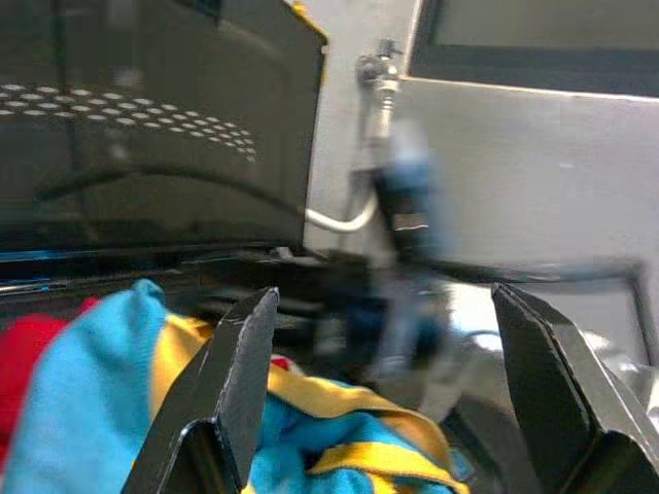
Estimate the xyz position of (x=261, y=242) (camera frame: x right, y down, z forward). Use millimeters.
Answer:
(-92, -2, 530)

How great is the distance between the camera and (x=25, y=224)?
369 millimetres

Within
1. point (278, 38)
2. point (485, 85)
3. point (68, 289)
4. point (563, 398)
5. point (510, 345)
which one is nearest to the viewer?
point (563, 398)

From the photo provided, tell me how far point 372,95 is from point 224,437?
31.92 inches

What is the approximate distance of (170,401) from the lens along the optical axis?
0.242 ft

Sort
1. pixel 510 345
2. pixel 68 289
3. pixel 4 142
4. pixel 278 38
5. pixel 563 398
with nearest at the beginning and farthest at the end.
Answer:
pixel 563 398, pixel 510 345, pixel 4 142, pixel 68 289, pixel 278 38

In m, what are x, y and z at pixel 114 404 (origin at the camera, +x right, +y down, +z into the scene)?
(-0.113, 0.084, 0.214)

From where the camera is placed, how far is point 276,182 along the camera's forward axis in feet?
1.733

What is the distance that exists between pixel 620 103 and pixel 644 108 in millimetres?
30

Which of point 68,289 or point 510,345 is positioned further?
point 68,289

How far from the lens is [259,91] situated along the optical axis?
1.546 feet

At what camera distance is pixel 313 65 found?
0.505 meters

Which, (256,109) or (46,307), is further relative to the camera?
(256,109)

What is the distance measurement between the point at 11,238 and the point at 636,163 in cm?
74.1

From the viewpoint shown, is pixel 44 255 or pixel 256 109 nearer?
pixel 44 255

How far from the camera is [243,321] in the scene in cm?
9.0

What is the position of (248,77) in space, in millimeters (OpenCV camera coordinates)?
(-93, -183, 456)

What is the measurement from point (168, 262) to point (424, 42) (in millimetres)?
666

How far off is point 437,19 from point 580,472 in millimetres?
896

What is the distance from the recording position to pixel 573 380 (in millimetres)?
74

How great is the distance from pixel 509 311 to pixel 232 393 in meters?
0.067

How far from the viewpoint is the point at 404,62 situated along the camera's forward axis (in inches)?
33.13

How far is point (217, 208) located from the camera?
0.488 m
